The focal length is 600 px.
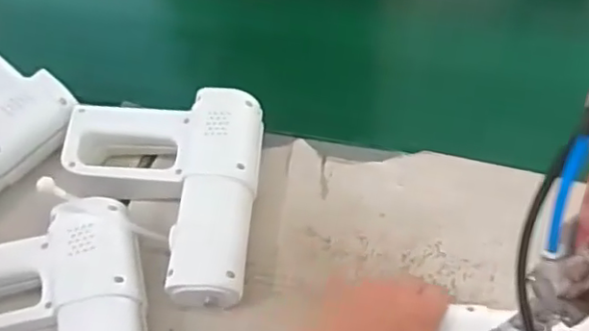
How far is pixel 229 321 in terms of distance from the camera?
0.543 meters

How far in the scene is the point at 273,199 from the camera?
613 mm

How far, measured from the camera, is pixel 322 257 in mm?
566

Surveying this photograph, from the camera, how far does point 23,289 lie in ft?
1.986

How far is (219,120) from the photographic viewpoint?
23.35 inches

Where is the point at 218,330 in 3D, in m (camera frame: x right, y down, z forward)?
(-0.065, 0.146, 0.538)

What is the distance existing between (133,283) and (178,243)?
0.049 m

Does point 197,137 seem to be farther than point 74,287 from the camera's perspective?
Yes

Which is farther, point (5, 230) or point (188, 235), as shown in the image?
point (5, 230)

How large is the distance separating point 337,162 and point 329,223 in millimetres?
69

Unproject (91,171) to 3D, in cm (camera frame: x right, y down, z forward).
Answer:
(-19.0, 0.7, 60.7)

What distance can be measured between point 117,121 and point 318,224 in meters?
0.228

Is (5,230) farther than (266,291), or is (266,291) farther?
(5,230)

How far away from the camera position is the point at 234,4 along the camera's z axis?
4.185 ft

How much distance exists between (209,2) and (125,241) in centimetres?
85.0

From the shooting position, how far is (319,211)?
23.29 inches

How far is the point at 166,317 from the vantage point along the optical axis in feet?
1.796

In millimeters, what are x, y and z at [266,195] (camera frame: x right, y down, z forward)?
(-27, 31, 618)

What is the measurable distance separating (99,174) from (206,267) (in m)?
0.154

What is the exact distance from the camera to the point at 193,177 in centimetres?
57.5
